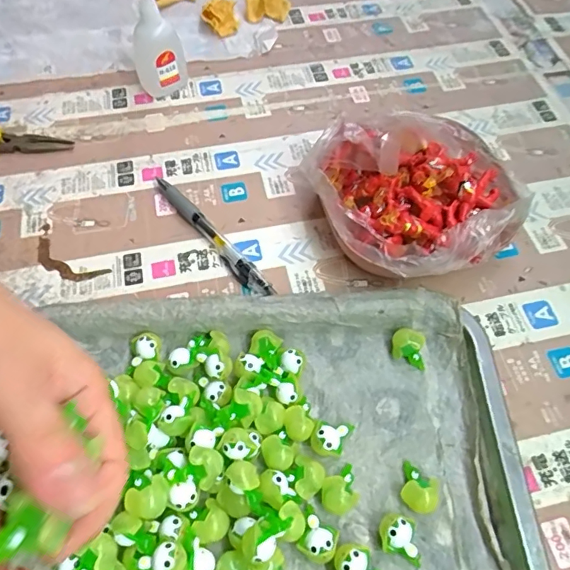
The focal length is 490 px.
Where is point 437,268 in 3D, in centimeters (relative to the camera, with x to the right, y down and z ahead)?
(9.8, -1.1, 31.4)

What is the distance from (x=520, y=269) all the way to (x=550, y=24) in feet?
1.142

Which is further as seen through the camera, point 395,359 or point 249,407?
point 395,359

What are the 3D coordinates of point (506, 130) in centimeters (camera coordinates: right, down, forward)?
(19.9, -14.0, 44.1)

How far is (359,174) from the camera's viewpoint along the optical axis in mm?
373

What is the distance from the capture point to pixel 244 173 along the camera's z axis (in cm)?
41.1

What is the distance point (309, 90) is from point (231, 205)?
156mm

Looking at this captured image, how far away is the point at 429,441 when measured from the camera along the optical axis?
29.5 cm

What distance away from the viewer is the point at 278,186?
40.2cm

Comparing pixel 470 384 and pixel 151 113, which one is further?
pixel 151 113

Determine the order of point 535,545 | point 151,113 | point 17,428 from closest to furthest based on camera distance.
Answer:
point 17,428
point 535,545
point 151,113

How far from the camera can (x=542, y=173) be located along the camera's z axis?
1.391 ft

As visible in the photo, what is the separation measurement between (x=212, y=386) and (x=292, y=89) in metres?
0.308

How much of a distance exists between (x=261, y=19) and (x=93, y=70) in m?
0.183

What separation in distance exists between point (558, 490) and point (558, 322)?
0.372 ft

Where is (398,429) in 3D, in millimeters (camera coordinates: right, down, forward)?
(69, 88, 299)

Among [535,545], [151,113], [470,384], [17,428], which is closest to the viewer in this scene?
[17,428]

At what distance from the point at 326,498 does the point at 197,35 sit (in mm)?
461

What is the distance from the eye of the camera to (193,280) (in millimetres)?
354

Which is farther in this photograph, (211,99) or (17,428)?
(211,99)

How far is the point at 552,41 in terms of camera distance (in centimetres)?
51.3

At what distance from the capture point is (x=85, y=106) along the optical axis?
452 millimetres

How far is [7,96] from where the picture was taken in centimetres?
45.6
